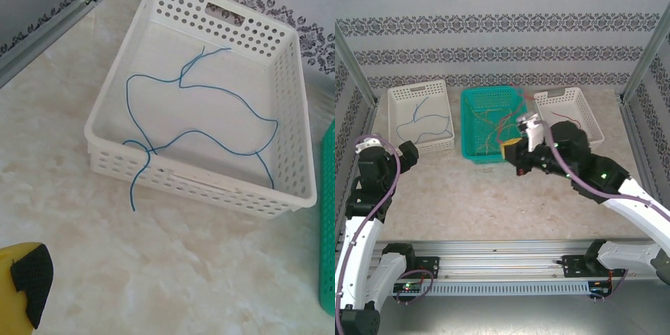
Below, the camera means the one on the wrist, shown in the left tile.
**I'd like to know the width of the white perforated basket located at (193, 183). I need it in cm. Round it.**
About 26 cm

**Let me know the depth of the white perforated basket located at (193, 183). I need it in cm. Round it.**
About 34 cm

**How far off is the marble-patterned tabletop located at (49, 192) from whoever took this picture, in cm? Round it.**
About 33 cm

